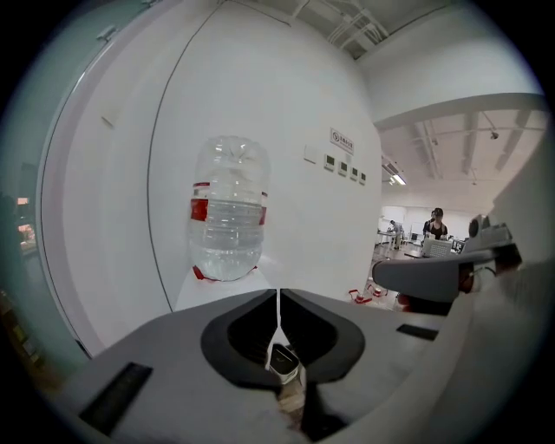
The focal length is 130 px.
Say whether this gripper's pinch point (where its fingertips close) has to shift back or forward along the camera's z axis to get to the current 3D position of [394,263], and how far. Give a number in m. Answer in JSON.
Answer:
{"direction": "back", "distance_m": 0.019}

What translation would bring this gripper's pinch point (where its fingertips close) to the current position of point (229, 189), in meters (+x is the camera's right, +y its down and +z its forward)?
(-0.139, -0.142, 0.222)

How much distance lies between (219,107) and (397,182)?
7.06 m

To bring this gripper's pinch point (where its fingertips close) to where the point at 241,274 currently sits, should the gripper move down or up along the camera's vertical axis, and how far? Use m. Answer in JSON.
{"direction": "down", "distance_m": 0.130}

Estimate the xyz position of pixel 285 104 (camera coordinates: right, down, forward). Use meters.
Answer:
(0.042, -0.683, 0.603)

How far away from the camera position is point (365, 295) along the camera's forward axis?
998mm

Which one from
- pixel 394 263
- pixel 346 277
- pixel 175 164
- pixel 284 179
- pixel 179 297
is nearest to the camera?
pixel 394 263

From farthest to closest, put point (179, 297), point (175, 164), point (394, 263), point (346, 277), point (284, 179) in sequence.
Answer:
point (346, 277) → point (284, 179) → point (175, 164) → point (179, 297) → point (394, 263)

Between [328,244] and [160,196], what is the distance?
38.01 inches

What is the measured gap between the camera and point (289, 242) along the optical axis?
0.72m

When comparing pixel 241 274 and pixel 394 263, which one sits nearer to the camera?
pixel 394 263

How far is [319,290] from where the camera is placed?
34.78 inches

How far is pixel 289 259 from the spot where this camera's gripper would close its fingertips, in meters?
0.65

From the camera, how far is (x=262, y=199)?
39.6cm

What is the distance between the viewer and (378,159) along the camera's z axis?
43.18 inches

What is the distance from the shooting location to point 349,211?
36.56 inches

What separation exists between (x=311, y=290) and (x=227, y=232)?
30.44 inches

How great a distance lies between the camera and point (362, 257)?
1109mm

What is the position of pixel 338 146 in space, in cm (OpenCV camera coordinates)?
(43.4, -55.1, 81.5)

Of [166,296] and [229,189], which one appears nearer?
[229,189]

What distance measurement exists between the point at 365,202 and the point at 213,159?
46.69 inches

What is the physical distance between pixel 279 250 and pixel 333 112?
1064mm

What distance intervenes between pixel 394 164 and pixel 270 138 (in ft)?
19.32

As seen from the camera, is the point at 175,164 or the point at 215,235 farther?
the point at 175,164

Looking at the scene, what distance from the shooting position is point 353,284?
109.1cm

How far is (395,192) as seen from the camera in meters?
5.04

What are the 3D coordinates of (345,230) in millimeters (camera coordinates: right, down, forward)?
(514, 61, 935)
